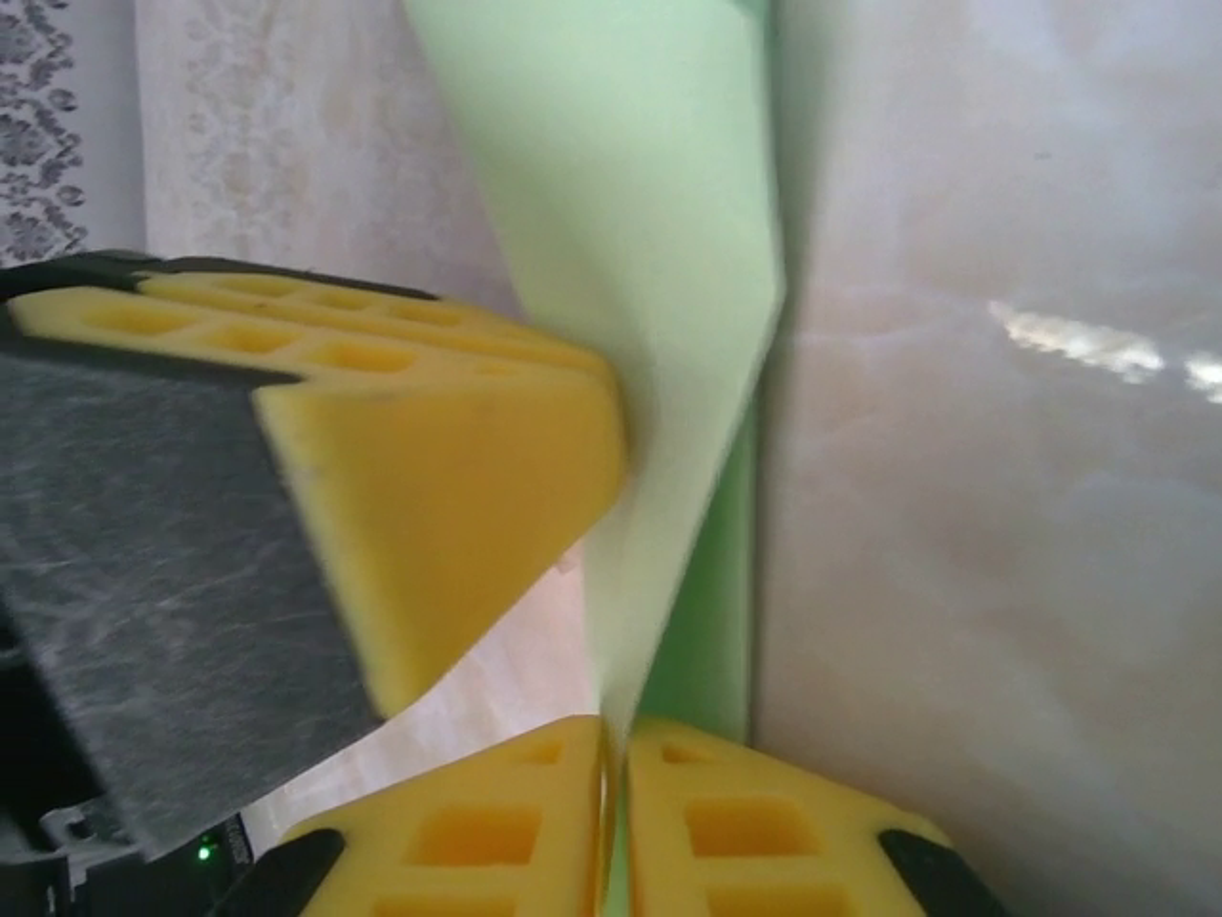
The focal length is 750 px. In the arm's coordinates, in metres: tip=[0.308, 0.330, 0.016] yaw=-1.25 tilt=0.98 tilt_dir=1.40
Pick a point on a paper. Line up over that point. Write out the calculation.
Paper: pixel (640, 249)
Spot straight below the gripper: (616, 750)
Offset right in the picture ≈ 0.001 m
Offset up in the picture ≈ 0.062 m
Picture right, in the arm's axes = (cos(yaw), sin(yaw)) = (cos(-1.25), sin(-1.25)) = (0.315, -0.949)
Picture up, in the arm's axes = (-sin(yaw), cos(yaw)) = (0.949, 0.315)
Move = offset right × picture right + offset up × picture up = 0.001 × (0.315, -0.949) + 0.062 × (0.949, 0.315) = (0.059, 0.019) m
Goal = tip + move = (0.308, 0.330) + (0.059, 0.019) = (0.367, 0.349) m
Length of the move = √(0.059² + 0.019²) = 0.062 m
Lined up to begin with (within 0.02 m)? 0.062 ≥ 0.02, so no
